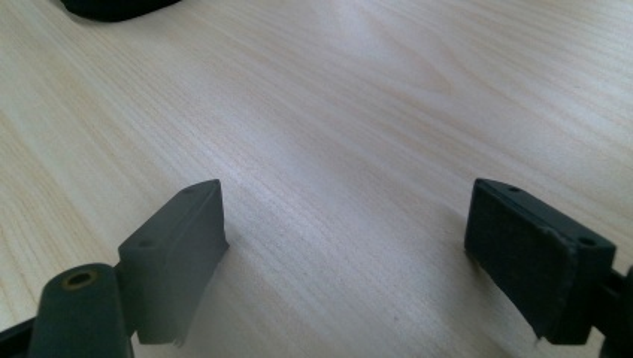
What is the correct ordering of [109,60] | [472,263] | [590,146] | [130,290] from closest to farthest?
[130,290], [472,263], [590,146], [109,60]

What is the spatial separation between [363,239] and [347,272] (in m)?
0.012

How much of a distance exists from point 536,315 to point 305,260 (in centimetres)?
6.0

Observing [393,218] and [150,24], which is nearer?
[393,218]

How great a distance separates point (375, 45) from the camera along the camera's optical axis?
0.149 m

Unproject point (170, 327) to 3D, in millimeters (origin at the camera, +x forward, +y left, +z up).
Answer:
(64, 29, -30)

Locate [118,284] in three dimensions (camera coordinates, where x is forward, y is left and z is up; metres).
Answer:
(0.060, 0.037, -0.020)

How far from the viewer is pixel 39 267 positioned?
0.101 meters

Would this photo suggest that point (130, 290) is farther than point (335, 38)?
No

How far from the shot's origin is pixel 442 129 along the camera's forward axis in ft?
0.411

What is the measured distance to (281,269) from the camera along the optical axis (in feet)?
0.328

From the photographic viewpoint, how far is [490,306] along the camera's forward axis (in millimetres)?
94

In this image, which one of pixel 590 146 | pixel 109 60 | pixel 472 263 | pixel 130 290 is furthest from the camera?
pixel 109 60

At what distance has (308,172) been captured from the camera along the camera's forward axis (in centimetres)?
11.6

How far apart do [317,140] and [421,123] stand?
42 mm

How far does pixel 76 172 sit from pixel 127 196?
0.024 m

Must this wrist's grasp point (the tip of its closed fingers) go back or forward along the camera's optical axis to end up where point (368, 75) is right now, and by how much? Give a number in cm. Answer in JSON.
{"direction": "forward", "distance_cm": 2.7}

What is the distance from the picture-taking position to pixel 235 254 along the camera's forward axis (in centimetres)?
10.2

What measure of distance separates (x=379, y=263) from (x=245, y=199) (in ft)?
0.161

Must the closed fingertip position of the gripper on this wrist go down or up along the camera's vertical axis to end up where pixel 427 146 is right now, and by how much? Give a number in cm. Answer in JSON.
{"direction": "up", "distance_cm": 1.8}

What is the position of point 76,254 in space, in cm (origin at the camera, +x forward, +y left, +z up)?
(10.3, 7.6, -2.4)

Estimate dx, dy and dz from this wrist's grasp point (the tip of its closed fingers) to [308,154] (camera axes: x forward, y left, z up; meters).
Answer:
(0.008, 0.012, 0.016)

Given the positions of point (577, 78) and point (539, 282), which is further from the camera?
point (577, 78)

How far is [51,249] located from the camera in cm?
10.4

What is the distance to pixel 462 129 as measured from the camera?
0.125 meters

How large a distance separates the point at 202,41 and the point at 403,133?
103 mm

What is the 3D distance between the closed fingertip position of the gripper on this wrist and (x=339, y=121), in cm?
3.3
